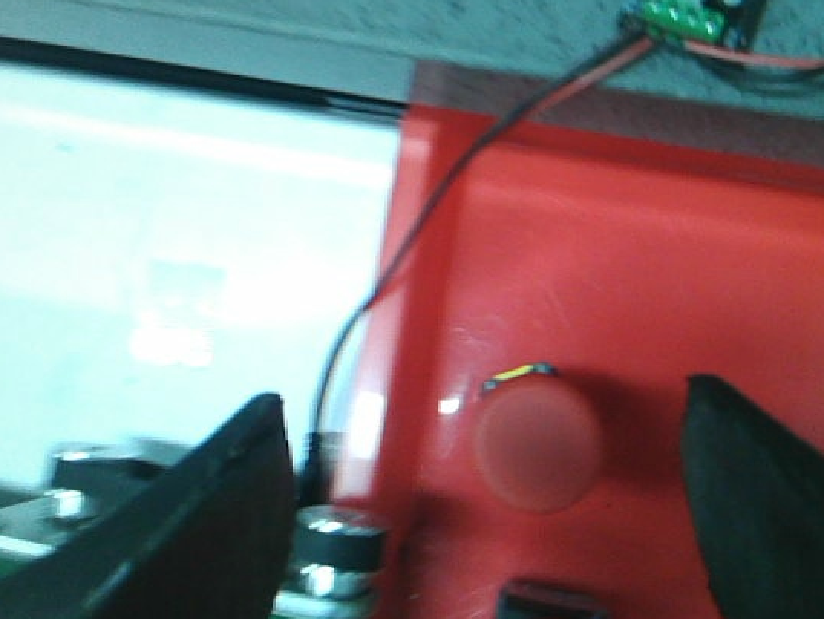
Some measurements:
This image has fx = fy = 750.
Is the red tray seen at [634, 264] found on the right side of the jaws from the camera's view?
Yes.
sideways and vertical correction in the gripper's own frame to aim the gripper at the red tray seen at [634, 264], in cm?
5.6 centimetres right, 4.1 centimetres down.
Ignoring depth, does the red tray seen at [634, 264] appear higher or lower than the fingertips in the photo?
Higher.
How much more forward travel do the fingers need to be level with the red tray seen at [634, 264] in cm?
17.2 centimetres.
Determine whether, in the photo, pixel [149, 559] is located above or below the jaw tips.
Below.
